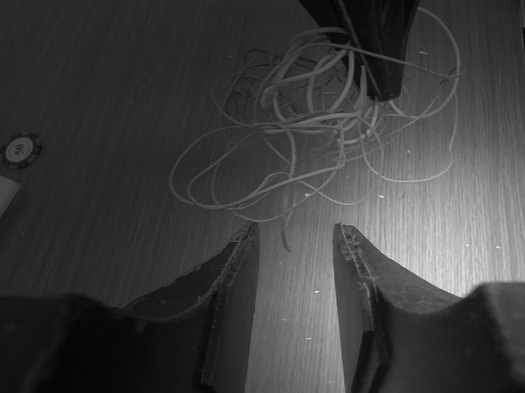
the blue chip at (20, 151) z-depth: 35.9 cm
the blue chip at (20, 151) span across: 4.1 cm
